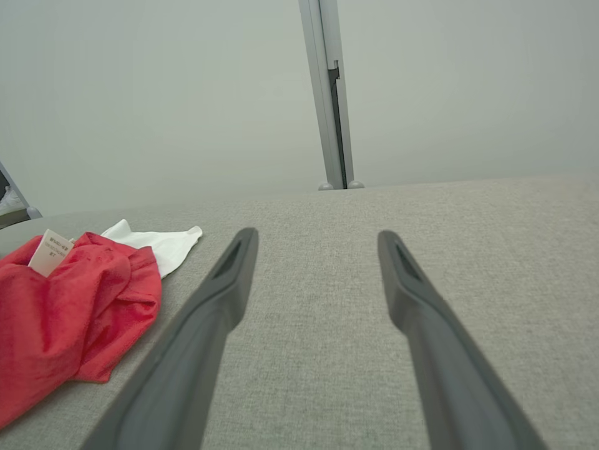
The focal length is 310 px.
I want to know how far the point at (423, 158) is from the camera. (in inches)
about 24.3 inches
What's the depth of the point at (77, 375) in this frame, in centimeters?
about 21.6 centimeters
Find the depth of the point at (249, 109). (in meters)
about 0.652 meters
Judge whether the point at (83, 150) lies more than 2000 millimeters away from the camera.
no
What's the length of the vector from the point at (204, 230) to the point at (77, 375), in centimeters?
about 18.8 centimeters
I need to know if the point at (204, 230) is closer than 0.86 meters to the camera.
yes
